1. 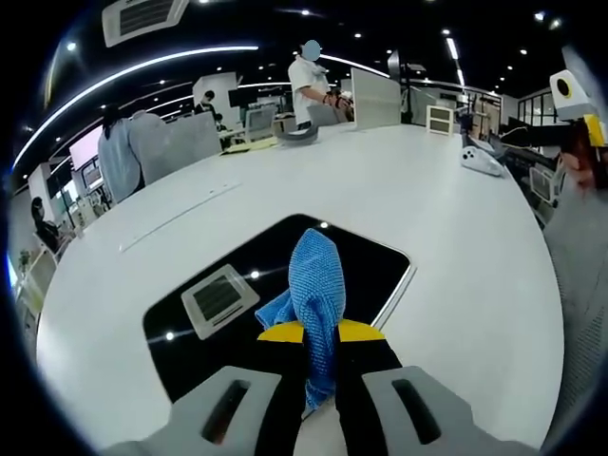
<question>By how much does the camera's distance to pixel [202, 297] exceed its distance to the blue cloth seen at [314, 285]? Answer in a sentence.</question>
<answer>Pixel [202, 297] sits deeper in the scene than the blue cloth seen at [314, 285], by 45 millimetres.</answer>
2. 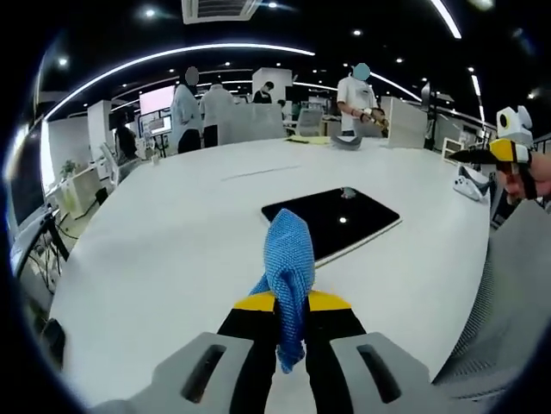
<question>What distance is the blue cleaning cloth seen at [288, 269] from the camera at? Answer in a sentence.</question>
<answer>In this image, the depth of the blue cleaning cloth seen at [288, 269] is roughly 105 millimetres.</answer>
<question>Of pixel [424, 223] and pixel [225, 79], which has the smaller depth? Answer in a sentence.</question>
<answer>Between pixel [424, 223] and pixel [225, 79], the one that comes first in depth is pixel [424, 223].</answer>
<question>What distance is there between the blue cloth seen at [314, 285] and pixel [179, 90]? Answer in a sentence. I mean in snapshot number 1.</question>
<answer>The Euclidean distance from the blue cloth seen at [314, 285] to pixel [179, 90] measures 7155 millimetres.</answer>
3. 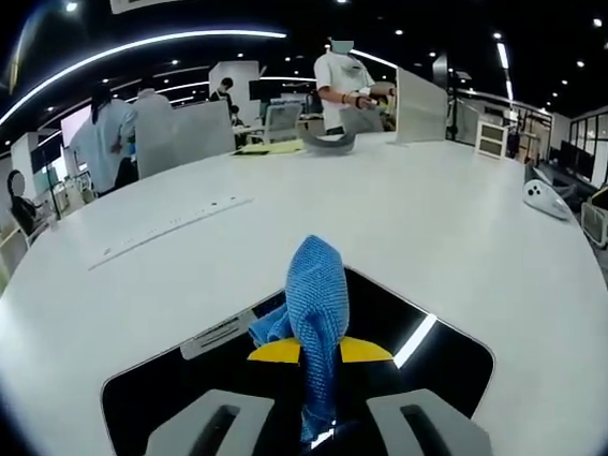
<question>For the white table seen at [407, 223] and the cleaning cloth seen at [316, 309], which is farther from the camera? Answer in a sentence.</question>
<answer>Given the white table seen at [407, 223] and the cleaning cloth seen at [316, 309], the farther one from the lens is the white table.</answer>
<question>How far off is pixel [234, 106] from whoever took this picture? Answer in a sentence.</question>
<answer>From the lens, pixel [234, 106] is about 4003 millimetres away.</answer>
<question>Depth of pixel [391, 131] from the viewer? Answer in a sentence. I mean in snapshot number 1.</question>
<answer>From the lens, pixel [391, 131] is about 972 millimetres away.</answer>
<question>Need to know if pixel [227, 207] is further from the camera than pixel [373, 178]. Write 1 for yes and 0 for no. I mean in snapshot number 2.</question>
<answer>0</answer>
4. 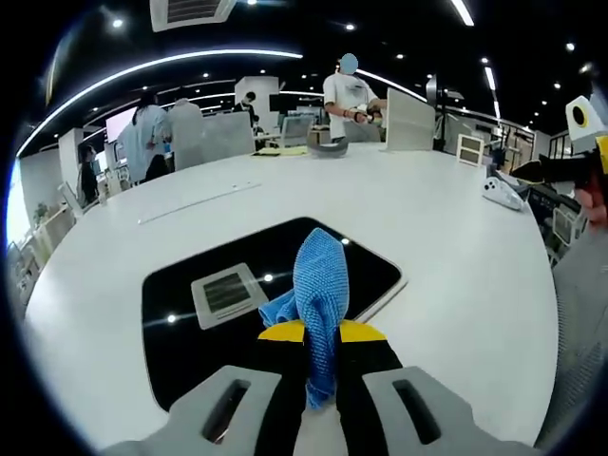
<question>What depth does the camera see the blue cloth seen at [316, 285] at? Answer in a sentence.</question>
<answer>The blue cloth seen at [316, 285] lies at roughly 109 millimetres from the camera.</answer>
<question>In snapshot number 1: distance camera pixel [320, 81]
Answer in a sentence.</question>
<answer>The depth of pixel [320, 81] is 1314 millimetres.</answer>
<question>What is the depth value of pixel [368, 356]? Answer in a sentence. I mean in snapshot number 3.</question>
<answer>The camera depth at pixel [368, 356] is 79 millimetres.</answer>
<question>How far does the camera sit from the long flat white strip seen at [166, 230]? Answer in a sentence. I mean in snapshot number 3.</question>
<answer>Seen from the camera, the long flat white strip seen at [166, 230] lies at a depth of 289 millimetres.</answer>
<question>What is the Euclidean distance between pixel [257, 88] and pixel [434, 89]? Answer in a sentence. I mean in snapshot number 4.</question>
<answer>The straight-line distance between pixel [257, 88] and pixel [434, 89] is 5486 millimetres.</answer>
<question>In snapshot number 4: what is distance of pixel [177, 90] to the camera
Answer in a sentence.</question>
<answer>The range from the camera to pixel [177, 90] is 3684 millimetres.</answer>
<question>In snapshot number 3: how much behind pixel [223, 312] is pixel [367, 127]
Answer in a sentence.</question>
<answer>The depth gap between pixel [223, 312] and the farther pixel [367, 127] is 1279 millimetres.</answer>
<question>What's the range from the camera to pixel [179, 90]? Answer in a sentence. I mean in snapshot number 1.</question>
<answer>Pixel [179, 90] is at a depth of 3896 millimetres.</answer>
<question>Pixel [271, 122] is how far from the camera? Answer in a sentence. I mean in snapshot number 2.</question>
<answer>Pixel [271, 122] lies at roughly 1158 millimetres from the camera.</answer>
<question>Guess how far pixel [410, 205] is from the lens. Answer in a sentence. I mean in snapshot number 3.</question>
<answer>Pixel [410, 205] appears at a camera distance of 313 millimetres.</answer>
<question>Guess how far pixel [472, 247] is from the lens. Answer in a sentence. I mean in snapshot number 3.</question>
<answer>Measured from the camera, pixel [472, 247] is 208 millimetres away.</answer>
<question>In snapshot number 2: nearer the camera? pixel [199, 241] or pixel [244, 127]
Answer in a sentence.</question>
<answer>Checking pixel [199, 241] against pixel [244, 127], the one with less depth is pixel [199, 241].</answer>
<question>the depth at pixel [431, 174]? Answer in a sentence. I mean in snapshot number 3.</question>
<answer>The camera depth at pixel [431, 174] is 470 millimetres.</answer>
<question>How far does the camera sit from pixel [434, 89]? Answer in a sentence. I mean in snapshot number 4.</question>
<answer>From the lens, pixel [434, 89] is about 1256 millimetres away.</answer>
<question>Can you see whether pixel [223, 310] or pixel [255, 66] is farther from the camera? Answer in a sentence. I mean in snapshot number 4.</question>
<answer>Checking pixel [223, 310] against pixel [255, 66], the farther from the camera turns out to be pixel [255, 66].</answer>
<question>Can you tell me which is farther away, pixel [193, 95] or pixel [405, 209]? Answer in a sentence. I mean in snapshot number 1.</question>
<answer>Of pixel [193, 95] and pixel [405, 209], the camera is farther from pixel [193, 95].</answer>
